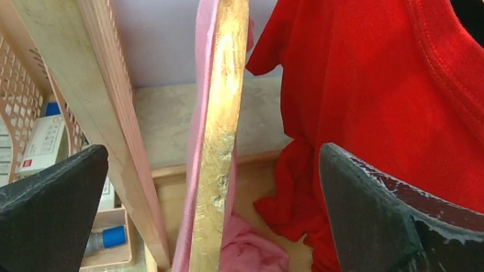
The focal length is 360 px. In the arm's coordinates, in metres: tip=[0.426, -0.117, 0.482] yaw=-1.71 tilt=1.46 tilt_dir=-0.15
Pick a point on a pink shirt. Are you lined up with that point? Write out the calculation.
Pink shirt: at (253, 263)
Where the gripper would land if lowered straight down: (212, 151)
Error right in the picture ~ 0.075 m
Error up in the picture ~ 0.033 m (measured in the arm's xy plane; from this camera angle, the point appears below the landing spot)
Picture right, in the arm's axes = (cos(yaw), sin(yaw)) = (cos(-1.71), sin(-1.71)) = (-0.139, -0.990)
Picture up, in the arm's axes = (-sin(yaw), cos(yaw)) = (0.990, -0.139)
Move = error right * picture right + error up * picture up = 0.075 * (-0.139, -0.990) + 0.033 * (0.990, -0.139) = (0.022, -0.079) m
New position = tip + move = (0.426, -0.117) + (0.022, -0.079) = (0.448, -0.196) m
Distance to move = sqrt(0.022**2 + (-0.079)**2) = 0.082 m
Lined up (within 0.02 m)? 0.082 >= 0.02, so no
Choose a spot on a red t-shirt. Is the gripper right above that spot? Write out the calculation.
Red t-shirt: at (388, 81)
Where the gripper would land if lowered straight down: (212, 151)
Error right in the picture ~ 0.119 m
Error up in the picture ~ 0.080 m
Picture right, in the arm's axes = (cos(yaw), sin(yaw)) = (cos(-1.71), sin(-1.71)) = (-0.139, -0.990)
Picture up, in the arm's axes = (-sin(yaw), cos(yaw)) = (0.990, -0.139)
Move = error right * picture right + error up * picture up = 0.119 * (-0.139, -0.990) + 0.080 * (0.990, -0.139) = (0.063, -0.129) m
New position = tip + move = (0.426, -0.117) + (0.063, -0.129) = (0.489, -0.246) m
Distance to move = sqrt(0.063**2 + (-0.129)**2) = 0.144 m
Lined up (within 0.02 m)? 0.144 >= 0.02, so no
